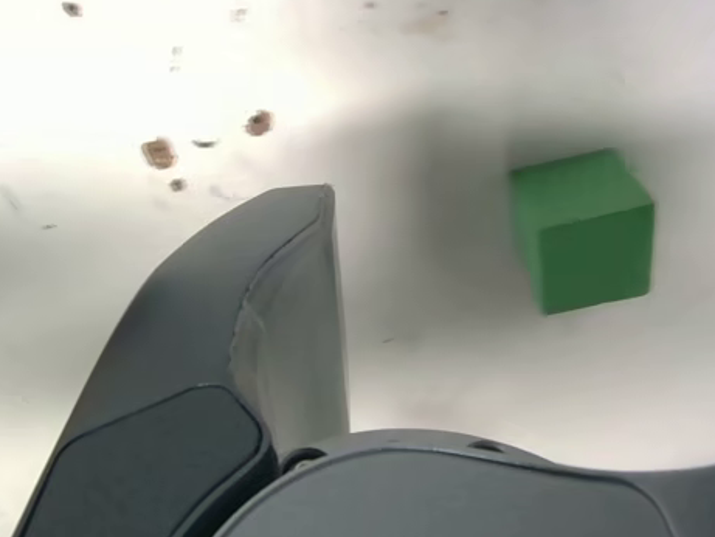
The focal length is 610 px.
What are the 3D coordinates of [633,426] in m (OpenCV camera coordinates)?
(0.146, 0.083, 0.330)

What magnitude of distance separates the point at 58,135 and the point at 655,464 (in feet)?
1.145

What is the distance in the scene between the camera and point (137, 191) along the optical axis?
229mm

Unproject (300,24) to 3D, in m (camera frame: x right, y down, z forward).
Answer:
(-0.019, -0.080, 0.195)

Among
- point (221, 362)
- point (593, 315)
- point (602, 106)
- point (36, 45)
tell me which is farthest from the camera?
point (593, 315)

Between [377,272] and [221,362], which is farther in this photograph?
[377,272]

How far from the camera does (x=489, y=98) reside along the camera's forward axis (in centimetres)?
21.5

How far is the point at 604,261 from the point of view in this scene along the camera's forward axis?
21.4 centimetres

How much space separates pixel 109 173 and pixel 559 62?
168 mm

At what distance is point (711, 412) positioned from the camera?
0.326 metres

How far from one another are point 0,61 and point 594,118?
209 millimetres

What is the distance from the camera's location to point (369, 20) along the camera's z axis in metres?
0.196

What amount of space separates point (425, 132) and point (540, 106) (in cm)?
4.2

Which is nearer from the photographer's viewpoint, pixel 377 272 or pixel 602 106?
pixel 602 106

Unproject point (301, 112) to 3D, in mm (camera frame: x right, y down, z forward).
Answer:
(-20, -56, 214)

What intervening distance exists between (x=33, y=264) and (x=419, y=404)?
193 millimetres

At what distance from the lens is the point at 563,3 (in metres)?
0.196

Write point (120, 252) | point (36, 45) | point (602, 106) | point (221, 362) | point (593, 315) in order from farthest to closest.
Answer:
point (593, 315), point (120, 252), point (602, 106), point (36, 45), point (221, 362)

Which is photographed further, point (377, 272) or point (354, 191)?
point (377, 272)

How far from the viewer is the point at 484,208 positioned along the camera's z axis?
243 millimetres

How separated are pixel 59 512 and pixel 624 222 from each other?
0.623 feet

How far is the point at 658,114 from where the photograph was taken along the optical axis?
0.222 m

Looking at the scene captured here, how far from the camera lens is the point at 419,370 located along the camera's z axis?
0.297 m
